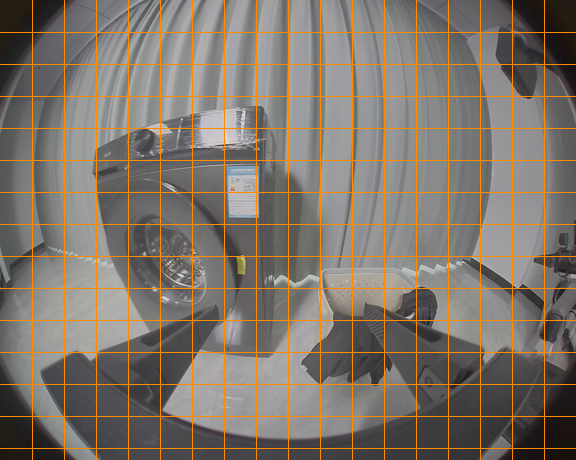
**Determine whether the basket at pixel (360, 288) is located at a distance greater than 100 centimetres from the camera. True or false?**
False

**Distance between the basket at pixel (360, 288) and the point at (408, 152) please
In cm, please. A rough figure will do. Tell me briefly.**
Estimated: 95 centimetres.

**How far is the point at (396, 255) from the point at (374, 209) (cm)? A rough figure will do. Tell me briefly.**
Roughly 42 centimetres in a straight line.

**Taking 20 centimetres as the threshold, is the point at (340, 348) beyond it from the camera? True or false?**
True

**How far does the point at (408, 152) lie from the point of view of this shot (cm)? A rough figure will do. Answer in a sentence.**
That's 83 centimetres.

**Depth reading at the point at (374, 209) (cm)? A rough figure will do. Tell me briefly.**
Approximately 96 centimetres.

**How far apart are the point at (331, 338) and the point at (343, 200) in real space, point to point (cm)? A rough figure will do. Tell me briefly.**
roughly 71 centimetres

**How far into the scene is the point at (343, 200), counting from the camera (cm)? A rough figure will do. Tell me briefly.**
Estimated at 86 centimetres.

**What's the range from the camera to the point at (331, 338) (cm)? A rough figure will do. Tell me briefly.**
About 37 centimetres from the camera.

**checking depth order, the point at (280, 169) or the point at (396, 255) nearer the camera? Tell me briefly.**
The point at (280, 169).

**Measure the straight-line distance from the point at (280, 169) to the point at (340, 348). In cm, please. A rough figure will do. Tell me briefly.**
approx 85 centimetres

